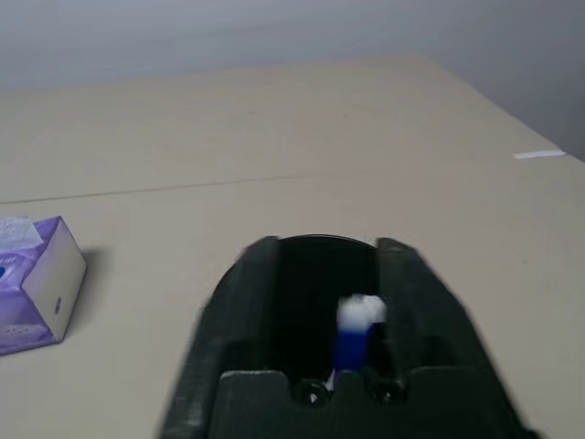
### Compare the depth of the spot at x=72, y=199 and the tissue box at pixel x=32, y=280. Which is farther?
spot at x=72, y=199

### From this vantage point, how far off is the spot at x=495, y=122 in meters? No need to be exact.
0.54

### what is distance of the spot at x=216, y=337 to the camera
I need it in meters. No need to be exact.
0.08

### I want to know how far the tissue box at pixel x=32, y=280 is from the spot at x=72, y=199. I need it in meters. No need to be exact.
0.23

### Depth-wise, the spot at x=366, y=107 or the spot at x=264, y=398: which comes first?
spot at x=264, y=398

### From the camera's point of view, is the spot at x=385, y=228 more than 0.22 m away?
Yes.

### Depth reading at the spot at x=291, y=400 in meters? No need to be exact.
0.06

